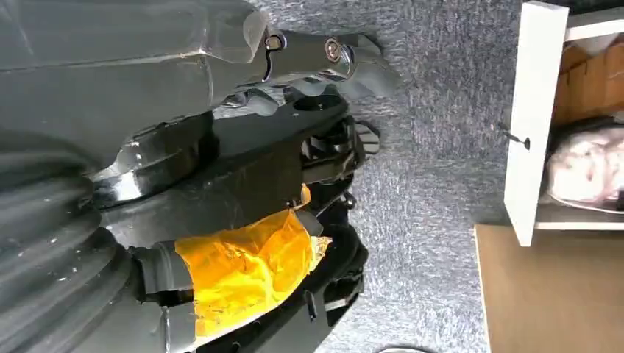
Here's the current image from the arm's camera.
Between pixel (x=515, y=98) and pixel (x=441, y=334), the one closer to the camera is pixel (x=515, y=98).
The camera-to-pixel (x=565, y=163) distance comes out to 0.537 m.
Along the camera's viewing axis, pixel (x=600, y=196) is 0.524 m out.
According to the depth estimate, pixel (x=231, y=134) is 0.255 m from the camera.
